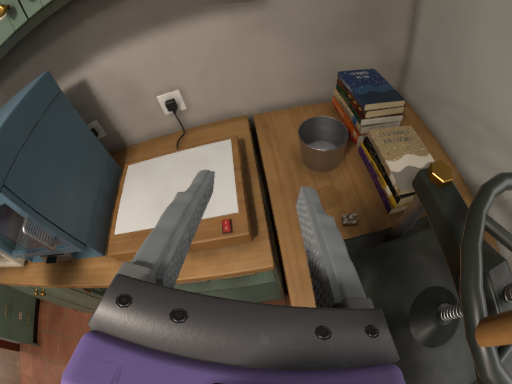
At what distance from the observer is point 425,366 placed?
0.873 feet

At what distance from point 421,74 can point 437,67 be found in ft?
0.31

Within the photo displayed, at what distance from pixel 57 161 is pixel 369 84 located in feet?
2.95

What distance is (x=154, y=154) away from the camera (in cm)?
80.9

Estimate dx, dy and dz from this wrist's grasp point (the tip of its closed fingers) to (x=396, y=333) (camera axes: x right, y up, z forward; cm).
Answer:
(24.3, -24.7, 14.8)

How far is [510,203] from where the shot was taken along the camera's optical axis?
0.37 meters

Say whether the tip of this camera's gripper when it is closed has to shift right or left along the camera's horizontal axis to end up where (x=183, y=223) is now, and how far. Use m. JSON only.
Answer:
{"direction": "left", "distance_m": 0.033}

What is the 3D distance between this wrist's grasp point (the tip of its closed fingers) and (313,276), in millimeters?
81

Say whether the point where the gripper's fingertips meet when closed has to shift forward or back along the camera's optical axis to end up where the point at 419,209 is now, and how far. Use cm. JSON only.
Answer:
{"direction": "forward", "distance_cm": 17.9}

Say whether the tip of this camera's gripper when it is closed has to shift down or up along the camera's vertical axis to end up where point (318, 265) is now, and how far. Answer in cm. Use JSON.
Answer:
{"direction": "down", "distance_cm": 3.4}

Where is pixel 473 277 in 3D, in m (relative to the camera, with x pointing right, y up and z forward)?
(0.170, -0.067, 0.125)

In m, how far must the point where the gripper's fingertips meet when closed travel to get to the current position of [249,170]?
0.53

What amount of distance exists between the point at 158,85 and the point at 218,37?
252 millimetres

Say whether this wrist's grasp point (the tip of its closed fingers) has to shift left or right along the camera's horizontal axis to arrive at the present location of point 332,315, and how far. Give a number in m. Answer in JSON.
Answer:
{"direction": "right", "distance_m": 0.021}

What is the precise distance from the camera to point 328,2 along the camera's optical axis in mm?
526

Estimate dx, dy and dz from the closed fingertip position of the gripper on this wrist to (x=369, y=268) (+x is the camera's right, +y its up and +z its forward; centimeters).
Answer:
(20.8, -14.2, 22.4)

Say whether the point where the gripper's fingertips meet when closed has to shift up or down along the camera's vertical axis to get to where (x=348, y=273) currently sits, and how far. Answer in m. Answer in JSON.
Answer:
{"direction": "down", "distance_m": 0.035}

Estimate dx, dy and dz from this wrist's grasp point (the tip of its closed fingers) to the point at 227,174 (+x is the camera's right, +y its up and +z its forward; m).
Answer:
(-0.076, 0.044, 0.466)

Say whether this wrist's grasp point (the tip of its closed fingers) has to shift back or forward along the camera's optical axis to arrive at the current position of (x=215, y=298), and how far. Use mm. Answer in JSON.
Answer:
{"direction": "back", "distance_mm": 109}

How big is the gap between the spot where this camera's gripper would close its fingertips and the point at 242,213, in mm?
398
